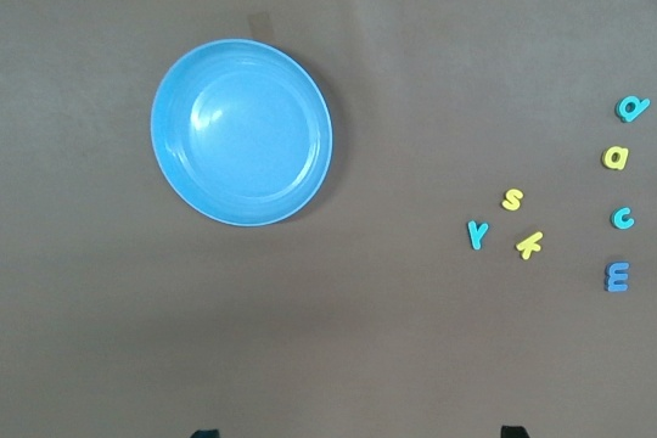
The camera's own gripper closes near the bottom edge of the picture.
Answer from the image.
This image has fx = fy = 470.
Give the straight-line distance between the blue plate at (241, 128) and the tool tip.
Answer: about 448 mm
